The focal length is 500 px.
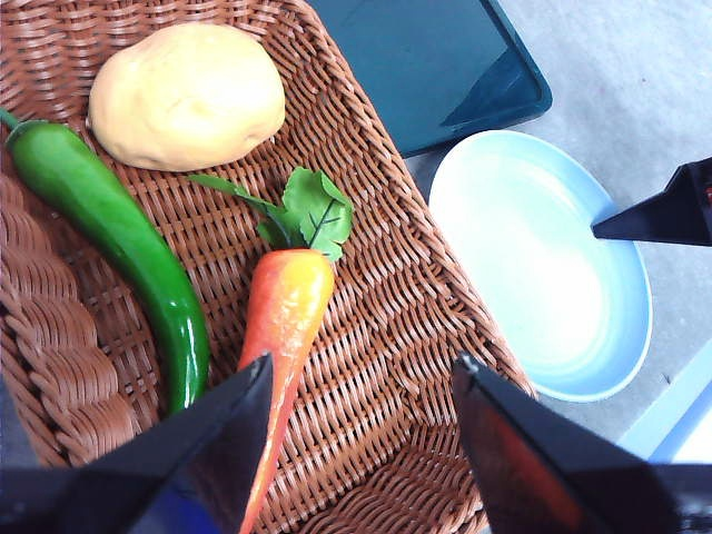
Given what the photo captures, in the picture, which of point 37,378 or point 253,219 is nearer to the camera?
point 37,378

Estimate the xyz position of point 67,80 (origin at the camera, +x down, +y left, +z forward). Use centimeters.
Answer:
(-9.3, 14.7, 25.1)

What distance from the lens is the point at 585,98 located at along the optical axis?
500mm

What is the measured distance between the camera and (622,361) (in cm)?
37.0

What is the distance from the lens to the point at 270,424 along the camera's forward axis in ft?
0.696

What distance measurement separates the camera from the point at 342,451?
3.66 inches

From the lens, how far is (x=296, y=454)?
0.083 metres

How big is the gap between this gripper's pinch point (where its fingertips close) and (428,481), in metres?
0.069

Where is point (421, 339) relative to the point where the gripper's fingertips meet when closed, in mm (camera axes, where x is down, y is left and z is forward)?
(13, -31, 145)

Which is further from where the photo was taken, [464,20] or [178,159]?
[464,20]

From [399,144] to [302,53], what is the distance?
0.100 metres

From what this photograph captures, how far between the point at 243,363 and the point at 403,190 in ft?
0.395

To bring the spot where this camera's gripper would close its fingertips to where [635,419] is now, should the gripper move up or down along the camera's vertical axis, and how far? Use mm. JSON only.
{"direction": "down", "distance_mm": 85}

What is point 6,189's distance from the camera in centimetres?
20.7

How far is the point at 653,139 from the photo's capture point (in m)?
0.530

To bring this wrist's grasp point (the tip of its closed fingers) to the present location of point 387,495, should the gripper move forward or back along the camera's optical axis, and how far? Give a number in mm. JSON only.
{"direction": "back", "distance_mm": 37}

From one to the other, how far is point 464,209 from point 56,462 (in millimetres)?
289

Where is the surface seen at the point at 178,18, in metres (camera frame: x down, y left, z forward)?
(-0.127, 0.095, 0.258)

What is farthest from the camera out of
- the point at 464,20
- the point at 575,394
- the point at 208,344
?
the point at 464,20

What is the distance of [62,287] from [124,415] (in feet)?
0.191

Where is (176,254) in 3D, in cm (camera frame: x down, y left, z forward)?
(-0.7, 9.5, 25.5)

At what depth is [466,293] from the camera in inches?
10.19

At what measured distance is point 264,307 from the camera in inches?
9.04

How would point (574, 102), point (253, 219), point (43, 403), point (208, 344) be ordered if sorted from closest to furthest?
point (43, 403)
point (208, 344)
point (253, 219)
point (574, 102)

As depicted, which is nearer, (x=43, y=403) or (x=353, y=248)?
(x=43, y=403)

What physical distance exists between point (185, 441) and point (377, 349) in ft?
0.705

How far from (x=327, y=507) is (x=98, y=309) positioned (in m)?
0.189
